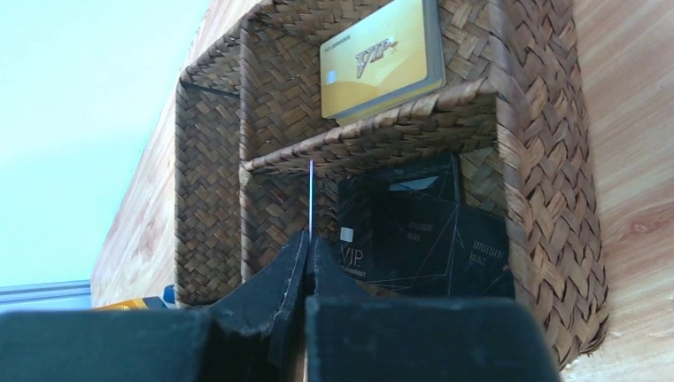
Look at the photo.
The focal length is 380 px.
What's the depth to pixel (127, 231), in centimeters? 66.7 cm
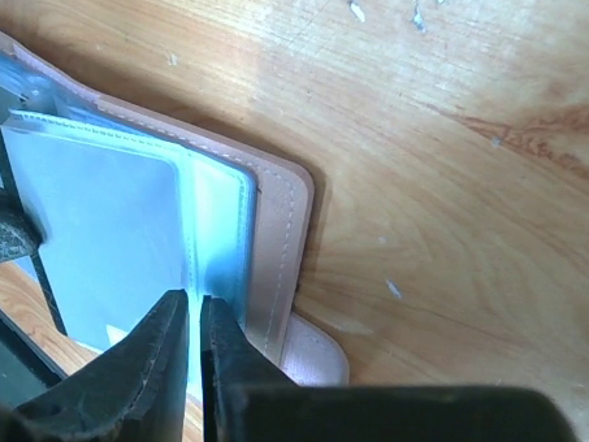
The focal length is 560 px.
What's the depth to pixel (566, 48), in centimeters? 8.2 cm
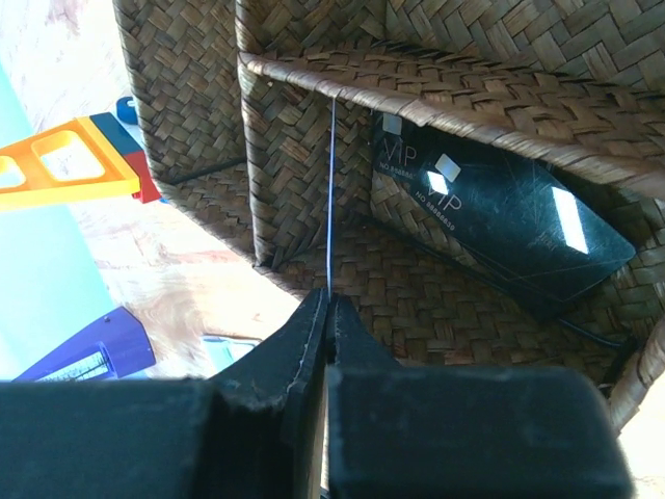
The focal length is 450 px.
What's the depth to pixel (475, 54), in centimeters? 17.4 cm
